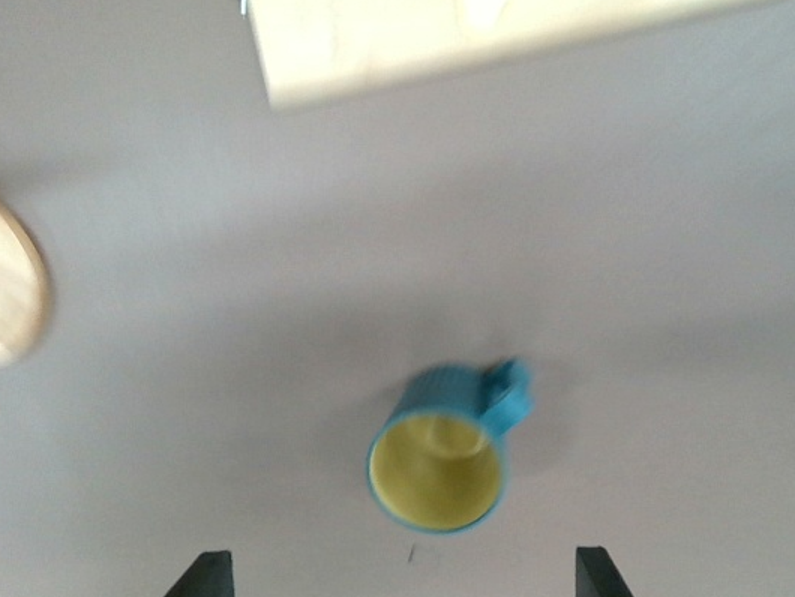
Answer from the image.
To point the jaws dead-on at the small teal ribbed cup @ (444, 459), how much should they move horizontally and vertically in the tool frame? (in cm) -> It's 1.4 cm right and 4.6 cm down in the gripper's frame.
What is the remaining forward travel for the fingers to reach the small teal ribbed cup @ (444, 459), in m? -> Something like 0.234 m.
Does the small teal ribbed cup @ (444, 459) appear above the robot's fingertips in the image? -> Yes.
